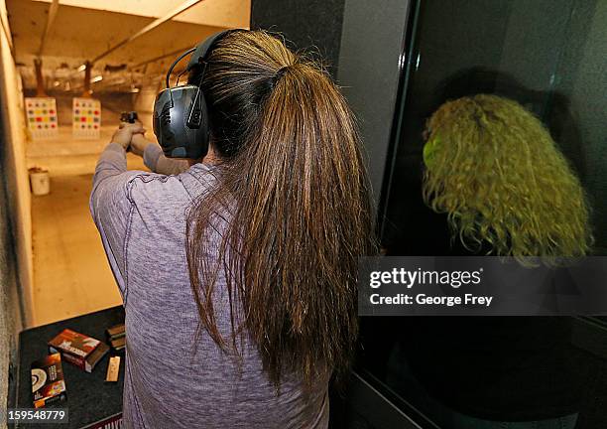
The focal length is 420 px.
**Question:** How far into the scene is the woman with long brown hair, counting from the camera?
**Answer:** 627 millimeters.

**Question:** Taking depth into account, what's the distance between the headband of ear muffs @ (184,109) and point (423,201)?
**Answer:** 619 millimeters.

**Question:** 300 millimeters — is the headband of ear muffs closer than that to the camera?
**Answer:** No.

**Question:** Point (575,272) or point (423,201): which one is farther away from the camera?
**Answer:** Point (423,201).

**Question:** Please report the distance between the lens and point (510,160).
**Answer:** 898 millimeters.

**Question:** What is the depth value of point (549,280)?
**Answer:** 850 millimeters.

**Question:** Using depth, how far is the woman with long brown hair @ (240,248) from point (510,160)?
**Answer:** 619 millimeters.

